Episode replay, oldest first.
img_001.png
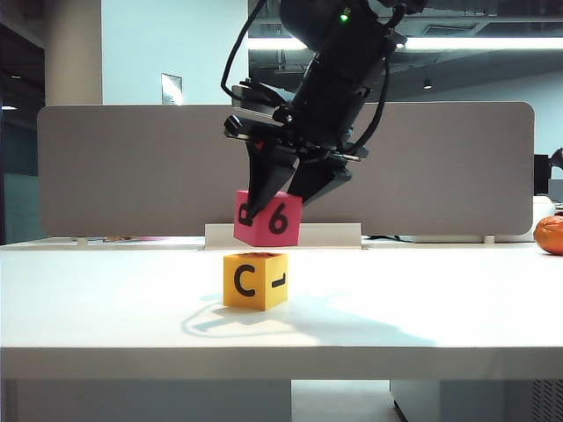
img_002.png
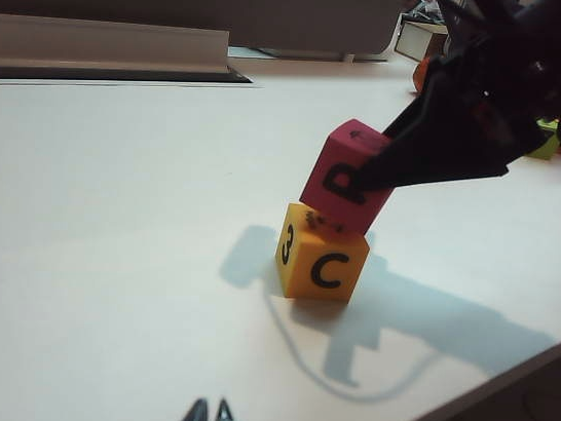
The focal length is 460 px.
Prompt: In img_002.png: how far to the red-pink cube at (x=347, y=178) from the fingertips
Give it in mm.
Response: 227 millimetres.

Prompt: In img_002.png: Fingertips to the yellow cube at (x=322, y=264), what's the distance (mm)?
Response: 236 millimetres.

